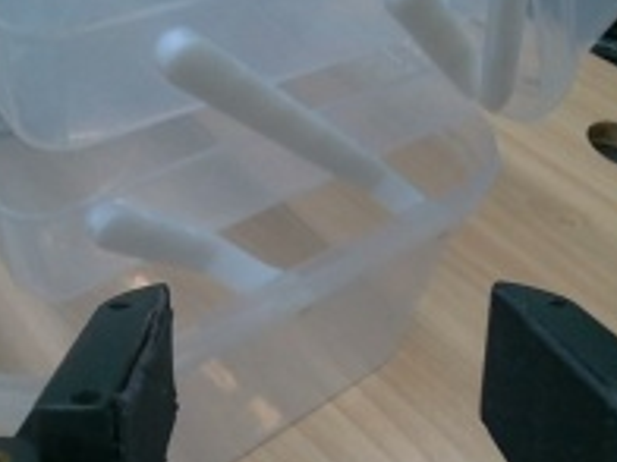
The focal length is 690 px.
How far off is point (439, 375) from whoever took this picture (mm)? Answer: 287 millimeters
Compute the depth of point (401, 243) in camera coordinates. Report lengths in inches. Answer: 7.9 inches
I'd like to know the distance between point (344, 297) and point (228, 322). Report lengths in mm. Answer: 59 millimeters
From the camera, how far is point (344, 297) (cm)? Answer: 21.6 centimeters
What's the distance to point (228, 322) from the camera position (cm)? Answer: 16.6 centimeters
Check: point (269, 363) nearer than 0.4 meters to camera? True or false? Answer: true
